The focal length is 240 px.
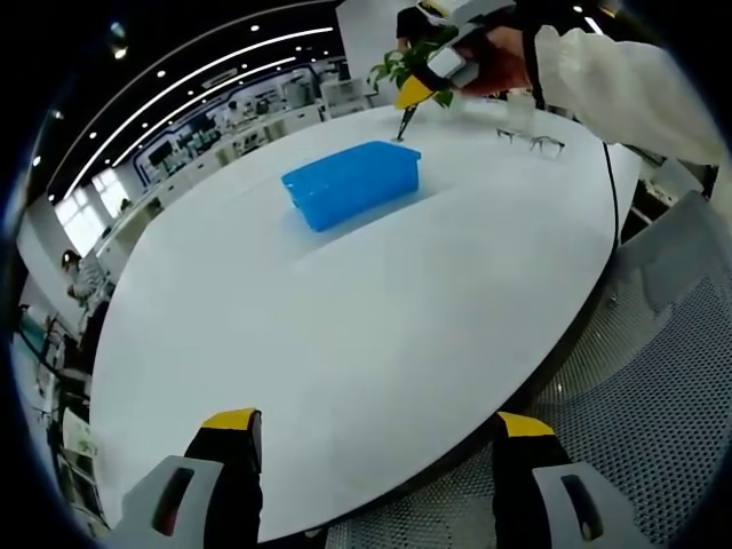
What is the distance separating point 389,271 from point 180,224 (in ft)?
1.988

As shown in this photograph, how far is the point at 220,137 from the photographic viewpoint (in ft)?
10.895

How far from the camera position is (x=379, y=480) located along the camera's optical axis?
0.118 m

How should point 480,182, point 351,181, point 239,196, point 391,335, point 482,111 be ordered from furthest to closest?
point 482,111
point 239,196
point 480,182
point 351,181
point 391,335

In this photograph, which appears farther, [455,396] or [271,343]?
[271,343]

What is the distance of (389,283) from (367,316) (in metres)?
0.037

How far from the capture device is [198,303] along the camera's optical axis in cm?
24.1

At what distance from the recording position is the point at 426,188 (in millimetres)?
308

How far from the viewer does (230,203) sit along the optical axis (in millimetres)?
424

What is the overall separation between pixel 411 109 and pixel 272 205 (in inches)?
10.69

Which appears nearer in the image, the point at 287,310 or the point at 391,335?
the point at 391,335

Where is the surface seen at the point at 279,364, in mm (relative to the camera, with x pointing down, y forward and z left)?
(54, 178, 82)

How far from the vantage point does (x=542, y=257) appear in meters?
0.204

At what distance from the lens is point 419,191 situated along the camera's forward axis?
305 millimetres

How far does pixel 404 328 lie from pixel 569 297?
15.5 centimetres

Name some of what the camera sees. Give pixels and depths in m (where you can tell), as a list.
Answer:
- table [344,332]: 0.188 m
- plant [402,63]
- container [349,183]: 0.251 m

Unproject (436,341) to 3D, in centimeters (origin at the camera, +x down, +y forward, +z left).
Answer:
(3.2, 17.2, -4.0)

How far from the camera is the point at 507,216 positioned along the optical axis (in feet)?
0.817
